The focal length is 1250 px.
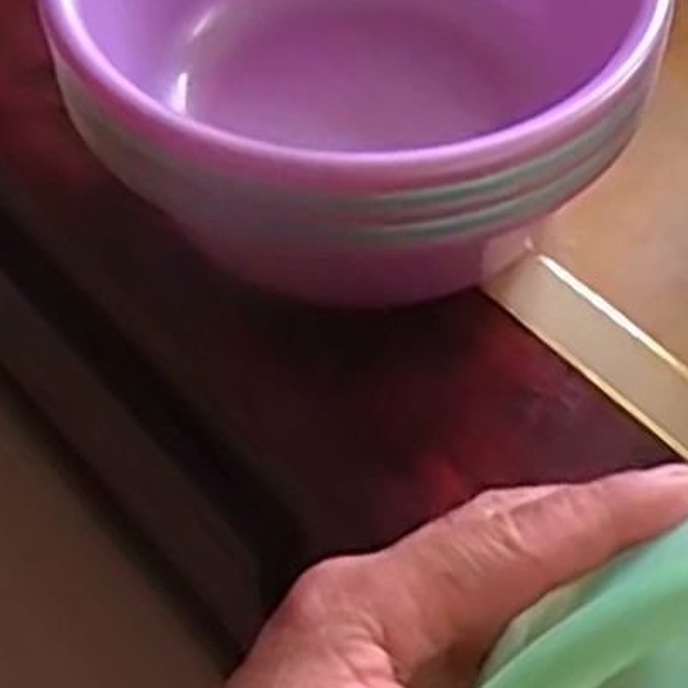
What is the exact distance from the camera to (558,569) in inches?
10.33

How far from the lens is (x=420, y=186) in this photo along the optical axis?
1.266 feet

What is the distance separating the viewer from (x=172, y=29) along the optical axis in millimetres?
493

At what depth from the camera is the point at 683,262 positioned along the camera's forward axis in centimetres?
50.7

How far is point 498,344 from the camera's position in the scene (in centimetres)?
47.5

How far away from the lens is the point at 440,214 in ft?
1.306

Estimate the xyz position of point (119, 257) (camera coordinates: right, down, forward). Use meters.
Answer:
(-0.097, -0.039, 0.567)

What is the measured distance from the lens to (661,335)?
19.15 inches

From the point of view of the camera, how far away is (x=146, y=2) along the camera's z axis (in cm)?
47.6

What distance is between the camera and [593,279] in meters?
0.498
